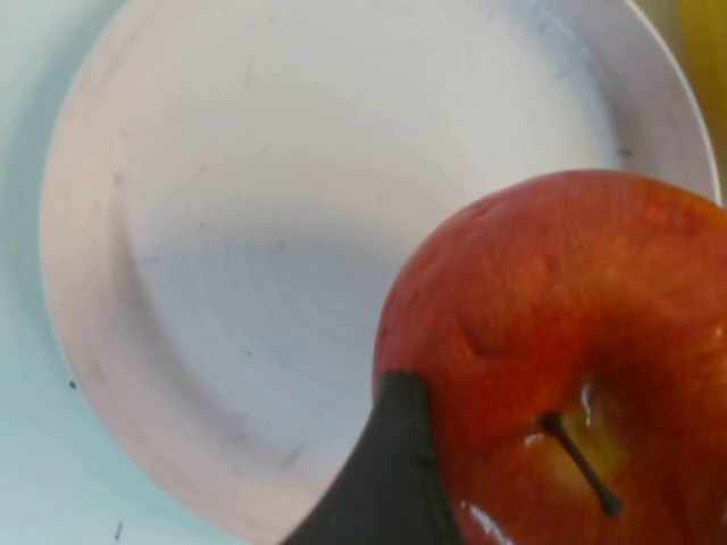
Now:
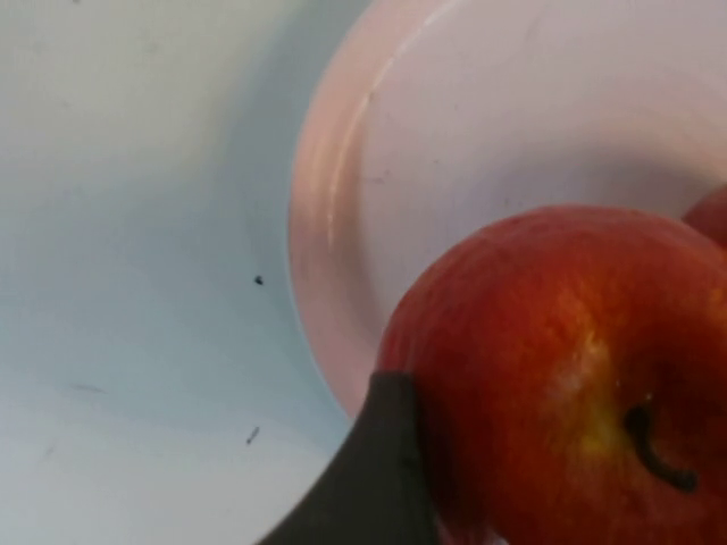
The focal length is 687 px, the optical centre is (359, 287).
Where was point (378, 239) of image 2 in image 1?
[171, 314]
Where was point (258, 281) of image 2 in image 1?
[71, 384]
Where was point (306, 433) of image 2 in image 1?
[162, 517]
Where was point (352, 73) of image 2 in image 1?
[84, 164]
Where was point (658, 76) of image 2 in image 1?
[393, 81]
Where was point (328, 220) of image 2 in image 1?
[114, 311]
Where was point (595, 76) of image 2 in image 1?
[332, 98]
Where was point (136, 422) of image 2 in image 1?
out of view
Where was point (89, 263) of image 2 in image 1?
out of view
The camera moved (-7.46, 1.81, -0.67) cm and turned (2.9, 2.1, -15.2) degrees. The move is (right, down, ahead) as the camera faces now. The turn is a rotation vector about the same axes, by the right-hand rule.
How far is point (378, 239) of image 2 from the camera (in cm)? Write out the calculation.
Same point in image 1: (171, 314)
Lens distortion: small
With the camera's turn undone = (171, 314) rotated by (-2.9, -2.1, 15.2) degrees = (139, 295)
Parallax in x = 139 - 378 = -239 px
Pixels from centre = 139 - 359 = -220 px
Depth = (focal length × move right - pixels from centre × move ahead) / parallax = (687 × (-7.46) - (-220) × (-0.67)) / (-239) = (-5125.02 - 147.4) / (-239) = -5272.42 / (-239) = 22.1 cm
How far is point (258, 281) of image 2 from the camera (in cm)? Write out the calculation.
Same point in image 1: (71, 384)
Lens distortion: small
With the camera's turn undone = (71, 384) rotated by (-2.9, -2.1, 15.2) degrees = (19, 337)
Parallax in x = 19 - 258 = -239 px
Pixels from centre = 19 - 359 = -340 px
Depth = (focal length × move right - pixels from centre × move ahead) / parallax = (687 × (-7.46) - (-340) × (-0.67)) / (-239) = (-5125.02 - 227.8) / (-239) = -5352.82 / (-239) = 22.4 cm
